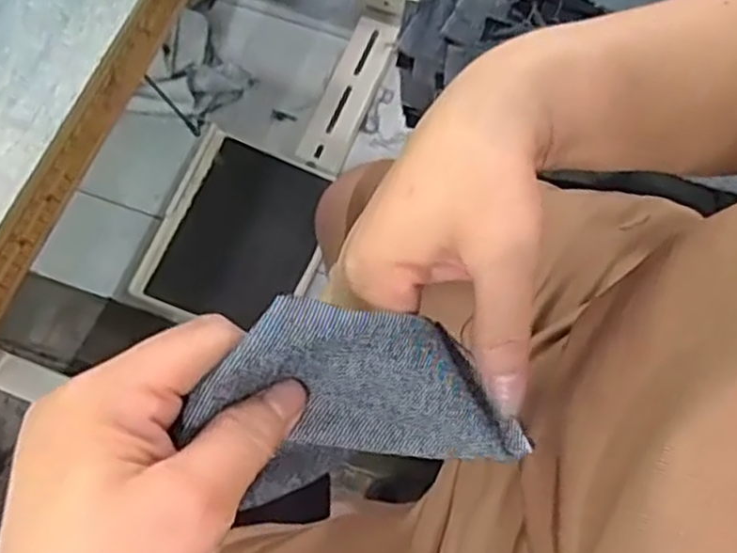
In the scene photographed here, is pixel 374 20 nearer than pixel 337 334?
No

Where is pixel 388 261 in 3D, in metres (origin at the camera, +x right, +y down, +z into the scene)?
(0.007, -0.005, 0.250)

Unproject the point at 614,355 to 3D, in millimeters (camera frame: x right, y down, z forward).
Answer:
(104, 34, 308)

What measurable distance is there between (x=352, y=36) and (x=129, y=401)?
3.607 ft

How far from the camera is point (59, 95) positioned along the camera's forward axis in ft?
1.27

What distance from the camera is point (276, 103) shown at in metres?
1.24

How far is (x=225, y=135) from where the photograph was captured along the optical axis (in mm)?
1083

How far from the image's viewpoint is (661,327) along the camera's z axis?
289 millimetres

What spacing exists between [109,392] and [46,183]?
20.8 cm

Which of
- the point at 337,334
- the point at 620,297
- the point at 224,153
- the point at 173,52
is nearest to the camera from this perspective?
the point at 337,334

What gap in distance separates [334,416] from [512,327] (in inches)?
2.71

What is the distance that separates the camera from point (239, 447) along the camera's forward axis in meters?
0.23

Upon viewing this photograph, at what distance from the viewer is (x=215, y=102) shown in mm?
1215

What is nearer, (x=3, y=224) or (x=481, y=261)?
(x=481, y=261)

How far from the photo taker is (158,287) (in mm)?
1014

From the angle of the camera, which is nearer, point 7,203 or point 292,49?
point 7,203

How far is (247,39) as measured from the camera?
1.23 metres

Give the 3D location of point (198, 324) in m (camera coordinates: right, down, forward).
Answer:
(-0.052, 0.015, 0.236)

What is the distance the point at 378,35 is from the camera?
1223mm

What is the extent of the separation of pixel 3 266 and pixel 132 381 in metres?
0.20

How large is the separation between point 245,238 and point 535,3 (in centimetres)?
55.8

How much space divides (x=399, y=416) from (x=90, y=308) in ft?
3.15

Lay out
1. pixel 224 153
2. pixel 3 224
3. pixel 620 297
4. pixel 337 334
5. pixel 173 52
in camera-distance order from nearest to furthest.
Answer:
1. pixel 337 334
2. pixel 620 297
3. pixel 3 224
4. pixel 224 153
5. pixel 173 52
